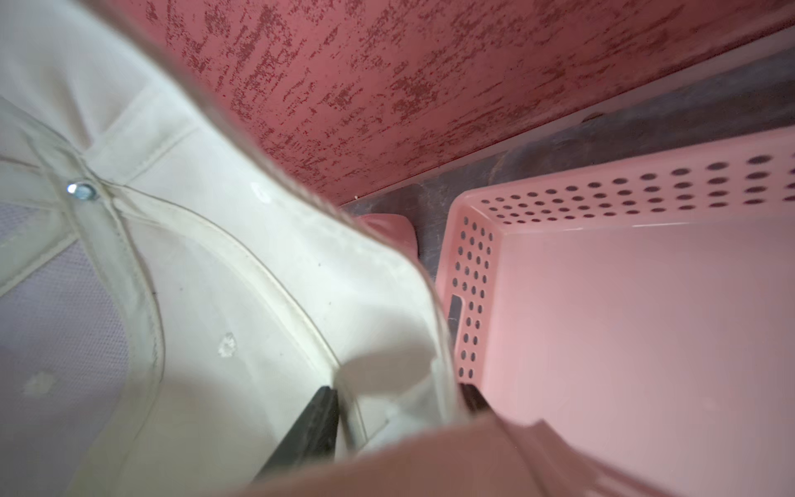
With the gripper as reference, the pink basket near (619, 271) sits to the right.
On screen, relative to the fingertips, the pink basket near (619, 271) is higher.
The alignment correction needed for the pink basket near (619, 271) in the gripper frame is 0.186 metres to the right and 0.035 metres down.
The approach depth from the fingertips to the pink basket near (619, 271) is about 0.135 metres.
